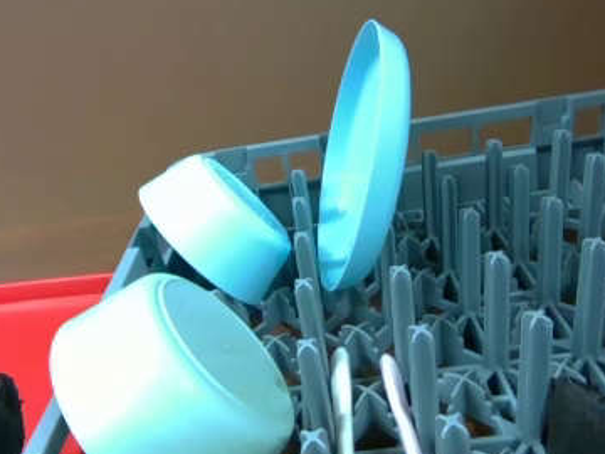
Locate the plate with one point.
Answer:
[363, 153]

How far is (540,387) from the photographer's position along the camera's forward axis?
269mm

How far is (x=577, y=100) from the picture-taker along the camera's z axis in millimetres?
474

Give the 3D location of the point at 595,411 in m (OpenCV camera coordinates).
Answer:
(0.043, 0.027, 0.083)

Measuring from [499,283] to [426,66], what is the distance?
0.337 metres

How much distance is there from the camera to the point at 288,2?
0.543 metres

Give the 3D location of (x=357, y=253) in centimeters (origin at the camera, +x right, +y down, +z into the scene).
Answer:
(3.1, 1.5, 31.4)

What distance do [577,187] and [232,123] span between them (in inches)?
13.70

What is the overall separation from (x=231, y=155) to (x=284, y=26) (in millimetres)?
162

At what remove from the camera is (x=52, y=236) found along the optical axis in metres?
0.626

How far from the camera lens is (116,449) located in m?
0.199

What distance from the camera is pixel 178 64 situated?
57.1 centimetres

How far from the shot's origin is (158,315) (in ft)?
0.735

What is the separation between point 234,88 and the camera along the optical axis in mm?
583

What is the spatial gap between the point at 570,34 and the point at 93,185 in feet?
1.807

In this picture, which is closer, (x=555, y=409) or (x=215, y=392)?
(x=555, y=409)

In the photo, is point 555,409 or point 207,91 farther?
point 207,91

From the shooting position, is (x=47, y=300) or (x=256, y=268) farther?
(x=47, y=300)
